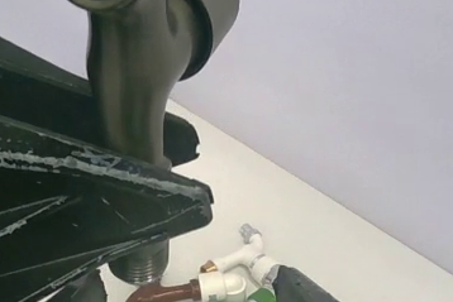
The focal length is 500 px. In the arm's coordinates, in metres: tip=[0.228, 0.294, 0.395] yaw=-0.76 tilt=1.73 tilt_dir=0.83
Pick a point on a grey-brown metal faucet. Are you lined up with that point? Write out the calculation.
Grey-brown metal faucet: at (161, 5)
Spot straight below the gripper: (190, 279)
Offset right in the picture ≈ -0.013 m
Offset up in the picture ≈ 0.000 m
Picture right, in the arm's axes = (cos(yaw), sin(yaw)) = (cos(-0.76), sin(-0.76)) = (0.725, -0.689)
Picture up, in the arm's axes = (-sin(yaw), cos(yaw)) = (0.689, 0.725)
Move = offset right × picture right + offset up × picture up = -0.013 × (0.725, -0.689) + 0.000 × (0.689, 0.725) = (-0.009, 0.009) m
Target = tip + move = (0.228, 0.294) + (-0.009, 0.009) = (0.219, 0.303) m
Length of the move = √((-0.009)² + 0.009²) = 0.013 m
Lined up (within 0.02 m)? 0.013 < 0.02, so yes
